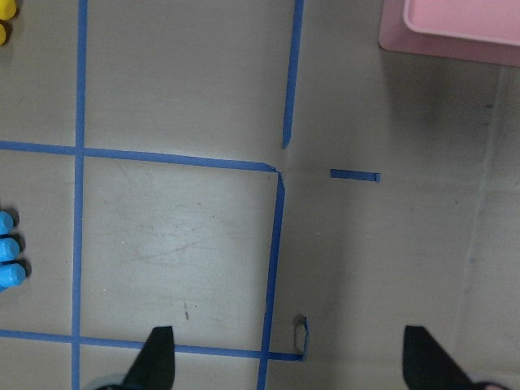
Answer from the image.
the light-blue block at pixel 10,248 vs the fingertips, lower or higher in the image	higher
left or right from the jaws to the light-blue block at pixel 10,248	left
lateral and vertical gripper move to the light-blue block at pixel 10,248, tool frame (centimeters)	30.7 left; 3.4 down
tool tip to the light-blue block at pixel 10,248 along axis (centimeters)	27.1
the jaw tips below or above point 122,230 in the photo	below
